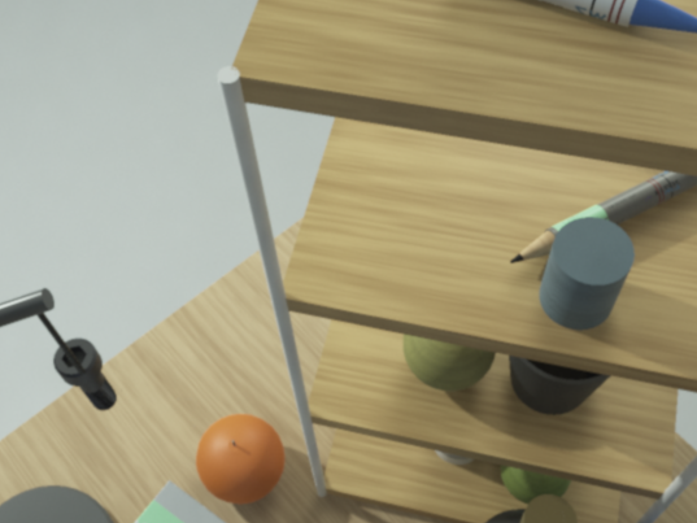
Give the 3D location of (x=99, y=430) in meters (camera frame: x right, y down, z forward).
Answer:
(-0.241, 0.163, 0.883)

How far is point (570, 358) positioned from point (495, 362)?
0.195m

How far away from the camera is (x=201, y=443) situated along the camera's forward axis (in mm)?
810

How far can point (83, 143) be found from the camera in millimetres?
1938

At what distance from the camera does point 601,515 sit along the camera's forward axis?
0.808 metres

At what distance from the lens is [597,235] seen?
46.9 cm

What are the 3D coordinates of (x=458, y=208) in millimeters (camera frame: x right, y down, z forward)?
(65, -31, 540)

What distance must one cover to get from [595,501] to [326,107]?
57.6 cm

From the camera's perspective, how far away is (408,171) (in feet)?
1.821

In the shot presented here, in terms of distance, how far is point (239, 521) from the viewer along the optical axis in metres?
0.833

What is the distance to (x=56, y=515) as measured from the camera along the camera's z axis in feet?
2.716

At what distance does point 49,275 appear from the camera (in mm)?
1776

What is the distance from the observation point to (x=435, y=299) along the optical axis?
51.1 centimetres

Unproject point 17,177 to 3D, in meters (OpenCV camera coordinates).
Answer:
(-0.686, -0.175, 1.900)

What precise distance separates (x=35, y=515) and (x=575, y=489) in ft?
1.599

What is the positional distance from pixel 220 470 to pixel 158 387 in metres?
0.148

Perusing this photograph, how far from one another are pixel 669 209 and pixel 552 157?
0.242 ft
